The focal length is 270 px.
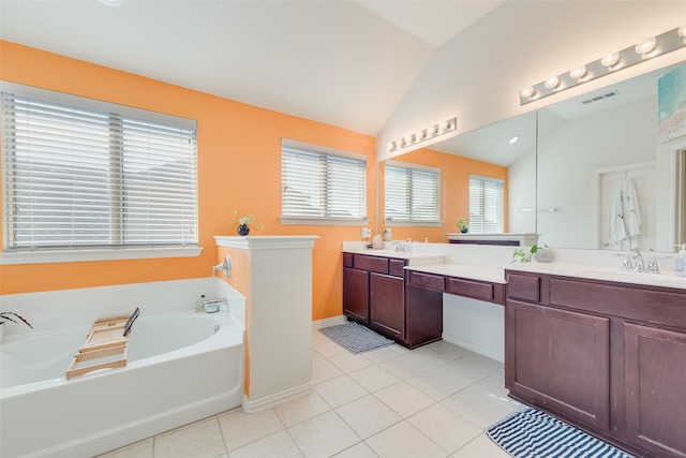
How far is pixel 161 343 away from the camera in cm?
235

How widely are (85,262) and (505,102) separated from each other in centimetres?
387

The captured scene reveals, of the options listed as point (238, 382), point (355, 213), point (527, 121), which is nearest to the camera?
point (238, 382)

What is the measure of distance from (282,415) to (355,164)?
2.94 m

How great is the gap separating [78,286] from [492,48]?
13.6 ft

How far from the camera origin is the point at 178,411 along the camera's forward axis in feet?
5.51

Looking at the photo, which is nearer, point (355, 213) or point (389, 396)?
point (389, 396)

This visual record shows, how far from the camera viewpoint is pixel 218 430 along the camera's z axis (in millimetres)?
1646

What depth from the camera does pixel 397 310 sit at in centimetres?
280

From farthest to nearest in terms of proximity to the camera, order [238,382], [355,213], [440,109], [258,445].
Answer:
[355,213]
[440,109]
[238,382]
[258,445]

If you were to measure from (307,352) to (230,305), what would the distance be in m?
0.78

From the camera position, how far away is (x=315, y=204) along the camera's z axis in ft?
11.2

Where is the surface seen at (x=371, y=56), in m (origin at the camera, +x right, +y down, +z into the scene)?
(0.30, -1.80, 2.79)

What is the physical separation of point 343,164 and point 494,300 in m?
2.44

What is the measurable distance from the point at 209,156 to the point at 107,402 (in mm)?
2113

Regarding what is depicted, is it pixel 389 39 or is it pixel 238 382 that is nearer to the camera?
pixel 238 382

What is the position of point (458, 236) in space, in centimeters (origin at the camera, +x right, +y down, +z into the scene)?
(123, 8, 285)

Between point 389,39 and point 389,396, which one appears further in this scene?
point 389,39

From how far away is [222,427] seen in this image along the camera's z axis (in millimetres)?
1674

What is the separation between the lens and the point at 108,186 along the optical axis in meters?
2.31

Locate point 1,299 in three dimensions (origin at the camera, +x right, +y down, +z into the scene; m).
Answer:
(-2.52, 0.52, 1.97)

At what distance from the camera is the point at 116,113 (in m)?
2.33

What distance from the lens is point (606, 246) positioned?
1860mm
